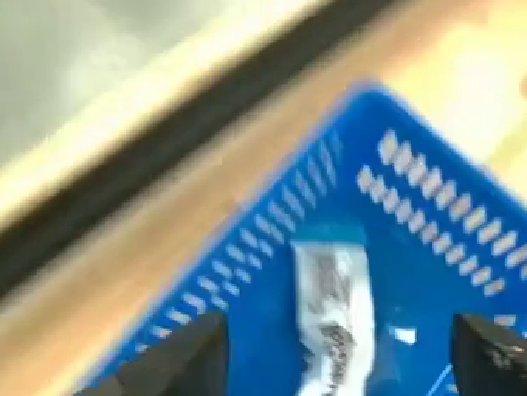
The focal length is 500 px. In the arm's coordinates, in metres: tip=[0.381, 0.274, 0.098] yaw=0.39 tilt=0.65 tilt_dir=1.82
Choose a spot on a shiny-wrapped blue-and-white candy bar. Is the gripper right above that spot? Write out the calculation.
Shiny-wrapped blue-and-white candy bar: at (332, 343)
Going straight down, the gripper lands at: (300, 368)
Error right in the picture: about 0.012 m
Error up in the picture: about 0.009 m
Picture right, in the arm's axes = (cos(yaw), sin(yaw)) = (cos(0.39), sin(0.39)) = (0.925, 0.380)
Picture up, in the arm's axes = (-sin(yaw), cos(yaw)) = (-0.380, 0.925)
Move = error right * picture right + error up * picture up = 0.012 * (0.925, 0.380) + 0.009 * (-0.380, 0.925) = (0.008, 0.013) m
Goal = tip + move = (0.381, 0.274) + (0.008, 0.013) = (0.389, 0.287) m
Distance to move = sqrt(0.008^2 + 0.013^2) = 0.015 m
Lined up (within 0.02 m)? 0.015 < 0.02, so yes
